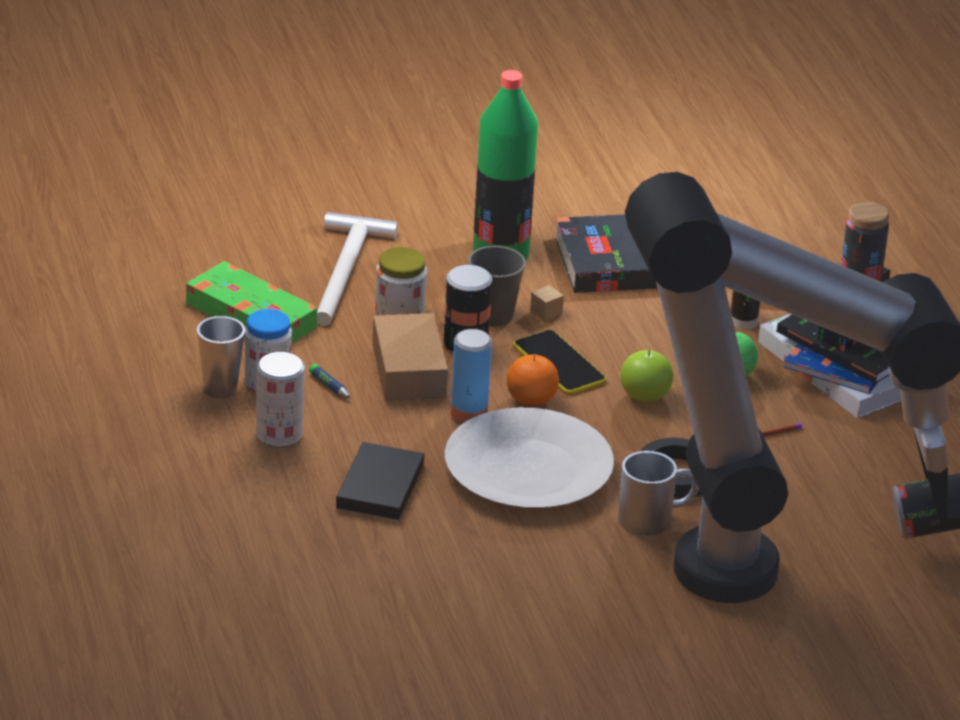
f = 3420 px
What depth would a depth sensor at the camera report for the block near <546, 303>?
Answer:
5.07 m
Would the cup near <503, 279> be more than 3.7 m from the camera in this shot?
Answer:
yes
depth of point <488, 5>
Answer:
5.89 m
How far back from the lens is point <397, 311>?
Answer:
5.04 m
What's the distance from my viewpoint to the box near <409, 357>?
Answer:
4.90 m
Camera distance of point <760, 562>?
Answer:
4.57 m
